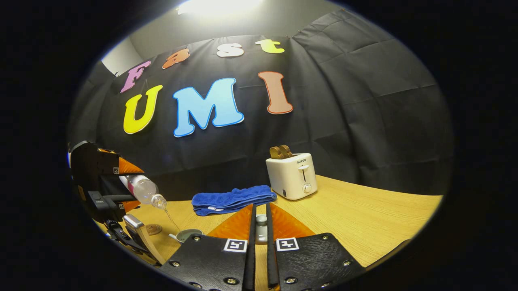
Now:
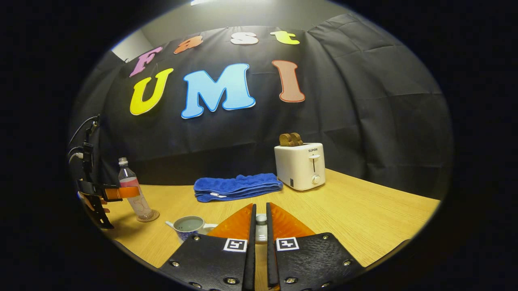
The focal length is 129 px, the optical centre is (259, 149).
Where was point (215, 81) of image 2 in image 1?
[204, 97]
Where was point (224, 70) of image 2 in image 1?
[212, 86]
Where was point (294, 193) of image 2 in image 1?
[287, 203]
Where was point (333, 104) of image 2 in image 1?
[320, 112]
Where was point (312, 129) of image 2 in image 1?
[302, 138]
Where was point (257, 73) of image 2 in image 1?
[244, 87]
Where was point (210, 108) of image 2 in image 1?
[201, 126]
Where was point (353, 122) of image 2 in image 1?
[342, 127]
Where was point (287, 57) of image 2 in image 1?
[273, 67]
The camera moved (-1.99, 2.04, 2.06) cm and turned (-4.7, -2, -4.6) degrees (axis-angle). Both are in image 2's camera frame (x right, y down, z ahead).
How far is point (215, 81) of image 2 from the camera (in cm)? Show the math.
In image 1: (204, 97)
Lens distortion: too large to triangulate
Depth ≈ 60.2 cm
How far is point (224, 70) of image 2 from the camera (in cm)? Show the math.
In image 1: (212, 86)
Lens distortion: too large to triangulate
Depth ≈ 60.7 cm
